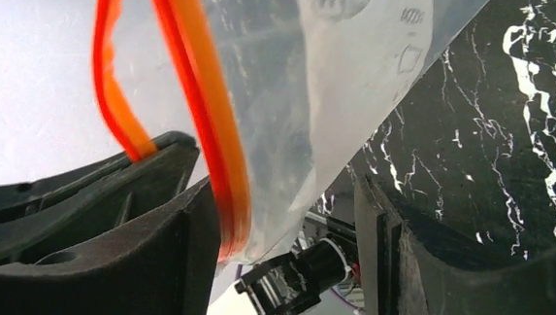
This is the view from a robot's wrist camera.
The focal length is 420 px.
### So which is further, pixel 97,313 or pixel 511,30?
pixel 511,30

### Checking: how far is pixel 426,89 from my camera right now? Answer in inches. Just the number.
13.7

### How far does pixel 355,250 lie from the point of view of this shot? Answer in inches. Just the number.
22.1

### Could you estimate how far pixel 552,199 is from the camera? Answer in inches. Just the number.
11.1

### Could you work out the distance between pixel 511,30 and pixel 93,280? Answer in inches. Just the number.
11.4

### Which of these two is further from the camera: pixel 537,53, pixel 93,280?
pixel 537,53

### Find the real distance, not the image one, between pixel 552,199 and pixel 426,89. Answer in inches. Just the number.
5.1

